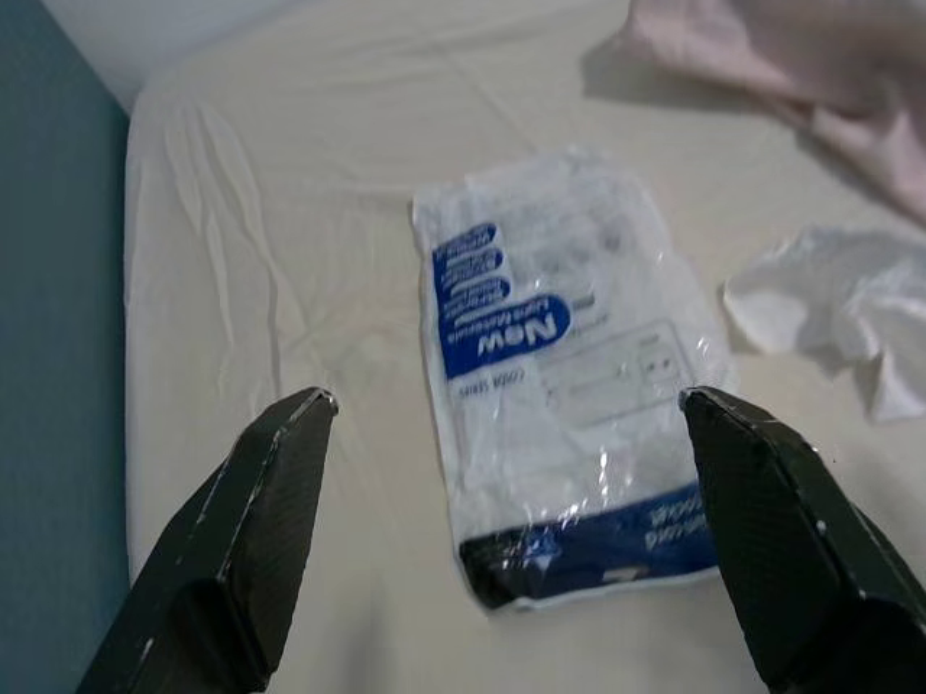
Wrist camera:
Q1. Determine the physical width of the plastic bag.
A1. About 18.5 cm

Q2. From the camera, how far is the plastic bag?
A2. About 36.9 cm

